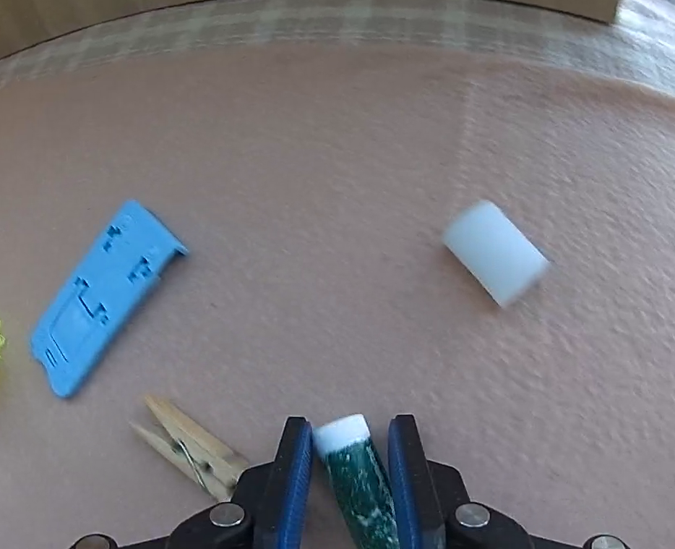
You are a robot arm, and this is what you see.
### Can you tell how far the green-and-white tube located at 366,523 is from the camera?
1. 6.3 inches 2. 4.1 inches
2.

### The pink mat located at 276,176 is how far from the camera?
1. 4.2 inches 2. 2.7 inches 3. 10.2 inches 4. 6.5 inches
4.

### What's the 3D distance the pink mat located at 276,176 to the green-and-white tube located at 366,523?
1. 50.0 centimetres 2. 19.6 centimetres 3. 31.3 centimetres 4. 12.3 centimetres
4.

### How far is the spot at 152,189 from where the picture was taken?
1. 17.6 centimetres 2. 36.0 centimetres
1.

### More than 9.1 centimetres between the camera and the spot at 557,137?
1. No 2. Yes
2.

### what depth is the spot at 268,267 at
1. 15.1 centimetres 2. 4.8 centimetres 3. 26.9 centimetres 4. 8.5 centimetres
1.

